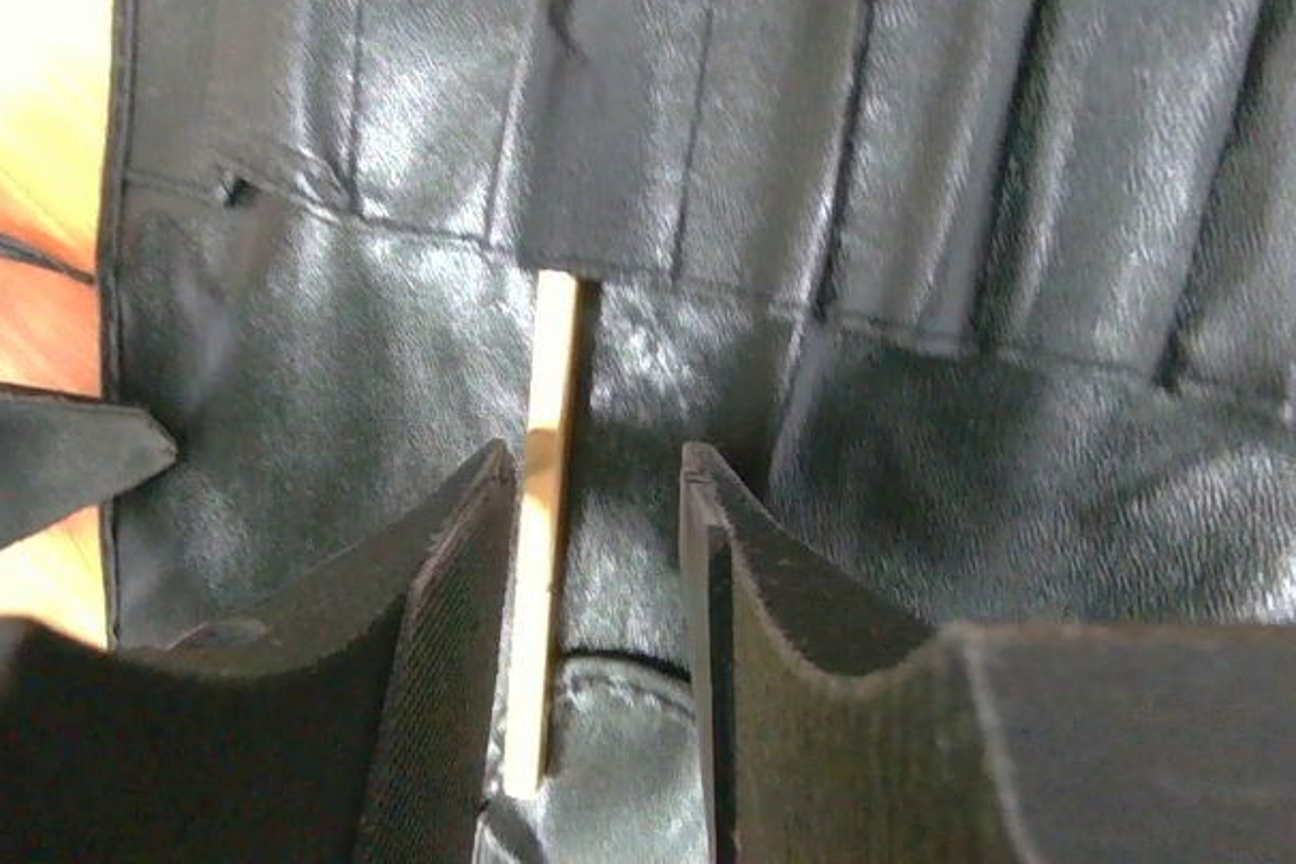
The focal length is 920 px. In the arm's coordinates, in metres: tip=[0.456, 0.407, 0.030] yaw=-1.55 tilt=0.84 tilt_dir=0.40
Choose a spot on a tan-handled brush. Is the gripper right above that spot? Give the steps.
Tan-handled brush: pixel (548, 480)
Where the gripper would land: (613, 459)
Error right in the picture ~ -0.010 m
Error up in the picture ~ -0.004 m
Picture right, in the arm's axes = (cos(yaw), sin(yaw)) = (cos(-1.55), sin(-1.55)) = (0.021, -1.000)
Picture up, in the arm's axes = (-sin(yaw), cos(yaw)) = (1.000, 0.021)
Move = error right * picture right + error up * picture up = -0.010 * (0.021, -1.000) + (-0.004) * (1.000, 0.021) = (-0.004, 0.010) m
Target = tip + move = (0.456, 0.407) + (-0.004, 0.010) = (0.452, 0.417) m
Length of the move = sqrt((-0.004)**2 + 0.010**2) = 0.011 m
Lined up (within 0.02 m)? 0.011 < 0.02, so yes
